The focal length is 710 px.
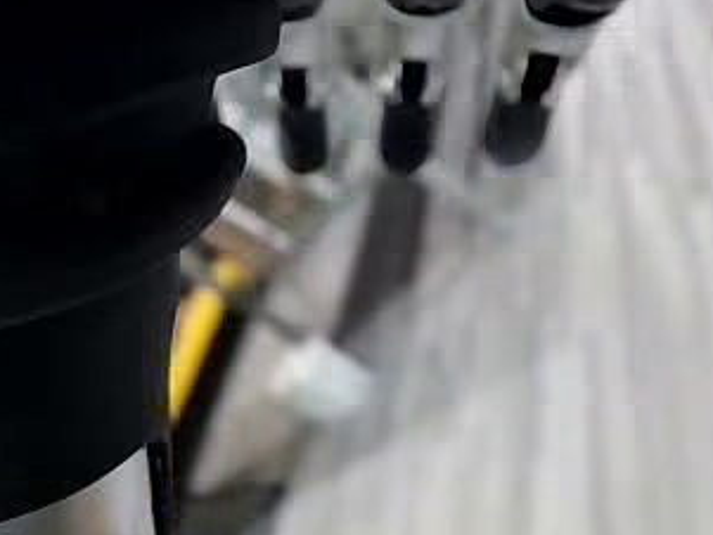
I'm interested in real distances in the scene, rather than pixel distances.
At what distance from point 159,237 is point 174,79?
13 mm

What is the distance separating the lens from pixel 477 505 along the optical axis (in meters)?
1.044

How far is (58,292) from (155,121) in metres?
0.016

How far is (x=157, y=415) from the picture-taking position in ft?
0.234

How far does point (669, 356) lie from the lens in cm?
89.7

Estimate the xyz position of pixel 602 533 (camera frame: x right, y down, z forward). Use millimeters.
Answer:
(277, 301, 842)

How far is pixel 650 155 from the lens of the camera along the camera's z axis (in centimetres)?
114.3

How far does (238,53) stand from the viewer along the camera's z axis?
0.201ft

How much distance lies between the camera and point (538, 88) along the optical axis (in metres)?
0.166

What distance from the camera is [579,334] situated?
105.9 cm

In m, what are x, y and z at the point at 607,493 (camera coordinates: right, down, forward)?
(0.292, 0.264, 0.868)

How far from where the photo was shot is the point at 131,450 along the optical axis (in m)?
0.067

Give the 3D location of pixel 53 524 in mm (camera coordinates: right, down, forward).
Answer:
(-27, 23, 63)

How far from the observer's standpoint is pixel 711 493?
757 mm
